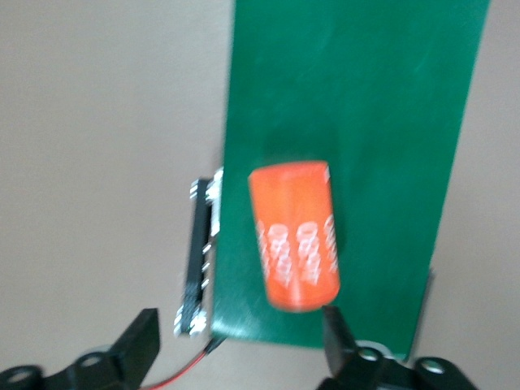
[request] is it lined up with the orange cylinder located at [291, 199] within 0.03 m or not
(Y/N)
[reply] N.
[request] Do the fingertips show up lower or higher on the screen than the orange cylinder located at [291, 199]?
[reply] Lower.
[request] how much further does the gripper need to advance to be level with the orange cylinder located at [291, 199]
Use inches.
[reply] 0.6
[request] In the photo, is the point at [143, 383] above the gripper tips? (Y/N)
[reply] N.
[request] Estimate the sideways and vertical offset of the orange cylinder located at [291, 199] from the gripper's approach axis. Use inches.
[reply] right by 1.0, then up by 2.4
